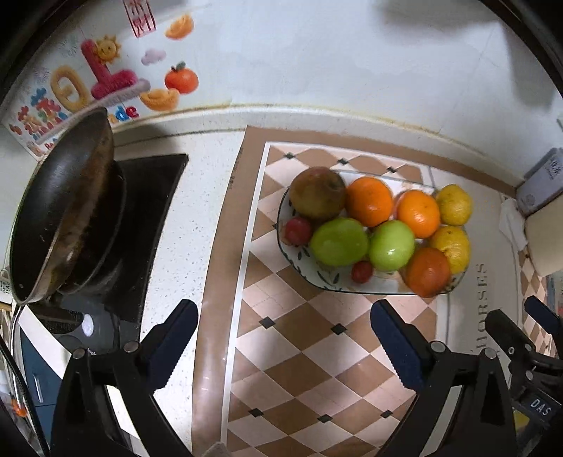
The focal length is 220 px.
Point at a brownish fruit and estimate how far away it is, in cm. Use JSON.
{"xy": [317, 191], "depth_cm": 21.5}
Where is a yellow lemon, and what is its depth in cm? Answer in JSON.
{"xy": [454, 202], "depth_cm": 20.9}
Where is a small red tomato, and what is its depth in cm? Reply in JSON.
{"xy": [362, 270], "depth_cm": 21.8}
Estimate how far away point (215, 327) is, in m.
0.234
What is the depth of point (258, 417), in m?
0.193
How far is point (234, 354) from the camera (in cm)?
22.3
